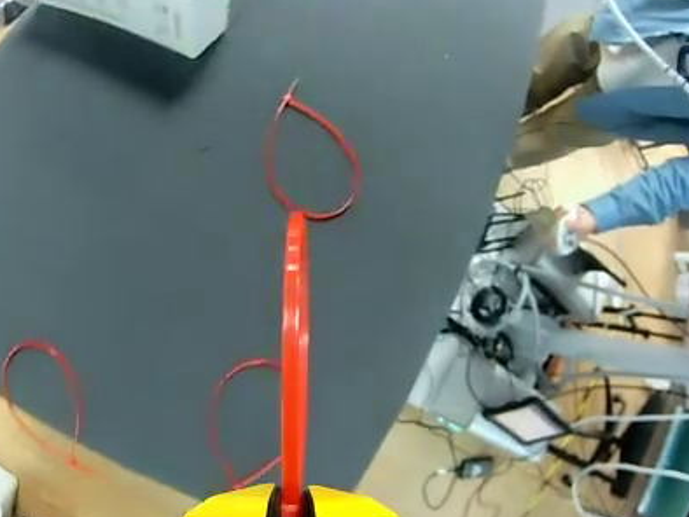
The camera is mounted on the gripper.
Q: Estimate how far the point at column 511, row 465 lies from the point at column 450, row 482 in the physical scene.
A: Roughly 14.7 inches in a straight line.
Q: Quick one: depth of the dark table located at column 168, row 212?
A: Around 12.9 inches.
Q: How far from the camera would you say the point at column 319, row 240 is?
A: 14.9 inches, roughly.
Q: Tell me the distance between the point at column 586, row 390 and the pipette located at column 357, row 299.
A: I don't see a pipette.
